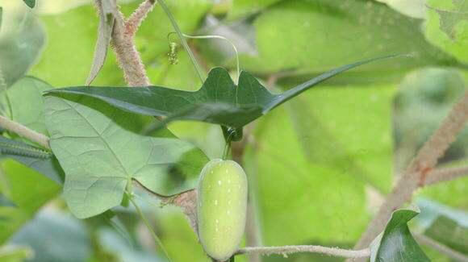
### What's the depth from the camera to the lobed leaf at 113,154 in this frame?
45.3 cm.

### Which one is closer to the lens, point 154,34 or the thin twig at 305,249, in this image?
The thin twig at 305,249.

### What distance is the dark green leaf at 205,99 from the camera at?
41.5 cm.

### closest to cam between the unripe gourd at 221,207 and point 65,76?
The unripe gourd at 221,207.

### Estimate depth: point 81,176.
45.2 cm.

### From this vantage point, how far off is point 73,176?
45.0 cm.

